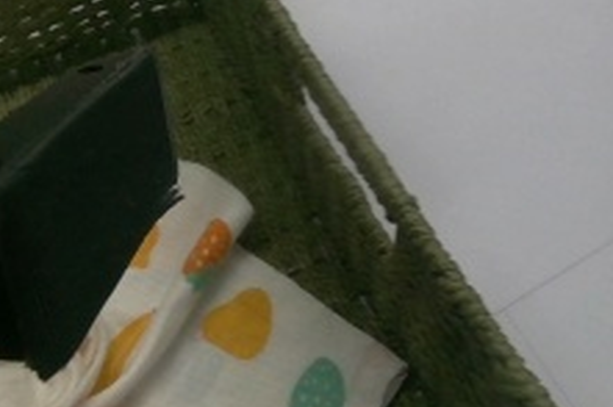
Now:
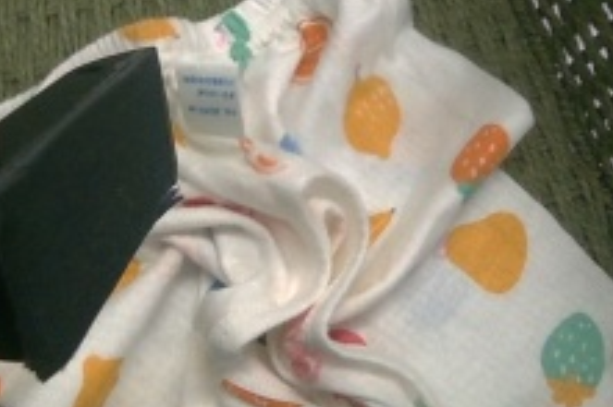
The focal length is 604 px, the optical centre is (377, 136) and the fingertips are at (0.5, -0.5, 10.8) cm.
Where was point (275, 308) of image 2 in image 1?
out of view
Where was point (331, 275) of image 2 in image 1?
[77, 381]
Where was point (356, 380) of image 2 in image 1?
out of view
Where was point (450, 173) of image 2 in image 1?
[183, 267]
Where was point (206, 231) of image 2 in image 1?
out of view
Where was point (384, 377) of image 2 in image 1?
out of view
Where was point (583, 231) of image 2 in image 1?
[324, 286]
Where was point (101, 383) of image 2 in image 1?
out of view
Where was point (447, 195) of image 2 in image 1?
[179, 287]
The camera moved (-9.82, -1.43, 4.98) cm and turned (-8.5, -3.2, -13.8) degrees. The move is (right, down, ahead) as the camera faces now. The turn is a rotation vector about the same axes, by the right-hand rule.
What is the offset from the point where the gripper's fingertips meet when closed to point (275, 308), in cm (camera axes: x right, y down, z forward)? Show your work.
In image 1: out of view, so can't triangulate
Estimated depth ≈ 17.3 cm
Right of the camera = (x - centre x) · depth / focal length = (275 - 377) · 17.3 / 604 = -2.9 cm
Down from the camera = (y - centre y) · depth / focal length = (308 - 136) · 17.3 / 604 = 4.9 cm
From the fingertips = (right, down, depth) - fingertips = (-2.9, 4.9, 17.3) - (0.5, -0.5, 10.8) = (-3.4, 5.4, 6.5) cm
Is that point where the fingertips would close? no
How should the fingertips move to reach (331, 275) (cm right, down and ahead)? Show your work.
In image 1: (77, 381)
Lens distortion: small
Without the rotation = (77, 381) rotated by (8.5, 3.2, 13.8) degrees = (92, 209)
Disparity in x = 92 - 331 = -239 px
Pixels from centre = 92 - 377 = -285 px
Depth = (focal length · move right - pixels from centre · move ahead) / disparity = (604 · (-9.82) - (-285) · 4.98) / (-239) = (-5931.28 - (-1419.3)) / (-239) = -4511.98 / (-239) = 18.9 cm
Right of the camera = (x - centre x) · depth / focal length = (331 - 377) · 18.9 / 604 = -1.4 cm
Down from the camera = (y - centre y) · depth / focal length = (275 - 136) · 18.9 / 604 = 4.3 cm
From the fingertips = (right, down, depth) - fingertips = (-1.4, 4.3, 18.9) - (0.5, -0.5, 10.8) = (-1.9, 4.8, 8.1) cm
Is that point where the fingertips would close? no
